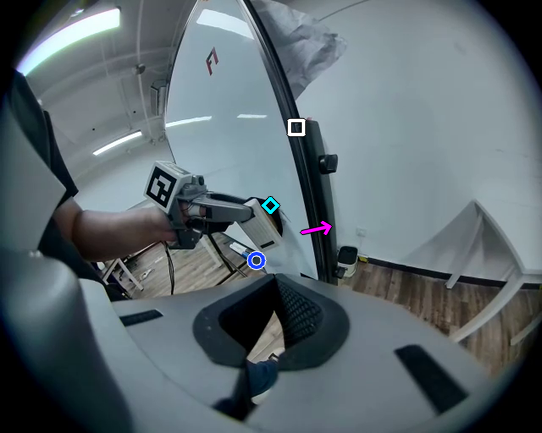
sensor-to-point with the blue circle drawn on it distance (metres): 0.418
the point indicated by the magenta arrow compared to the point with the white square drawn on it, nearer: point with the white square drawn on it
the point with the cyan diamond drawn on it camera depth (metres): 0.253
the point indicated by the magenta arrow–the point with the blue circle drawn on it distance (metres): 0.310
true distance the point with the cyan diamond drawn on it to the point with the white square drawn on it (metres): 0.150
